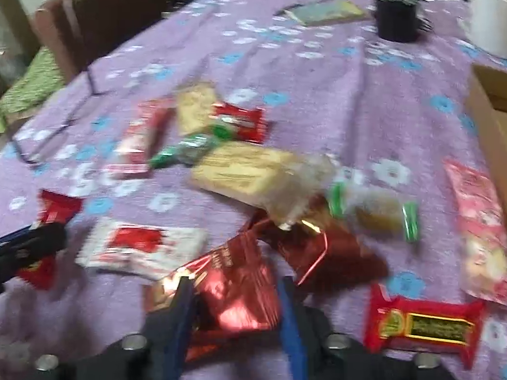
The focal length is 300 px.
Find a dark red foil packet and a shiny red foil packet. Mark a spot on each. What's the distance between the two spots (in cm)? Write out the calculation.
Dark red foil packet: pixel (329, 260), depth ≈ 12.1 cm
Shiny red foil packet: pixel (232, 277), depth ≈ 11.9 cm
Gap across the image ≈ 4.1 cm
Depth gap = 12.1 - 11.9 = 0.2 cm
Total distance = √(gap across the image² + depth gap²) = √(4.1² + 0.2²) = 4.1 cm
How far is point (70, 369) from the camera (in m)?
0.067
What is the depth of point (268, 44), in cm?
32.1
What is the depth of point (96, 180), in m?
0.229
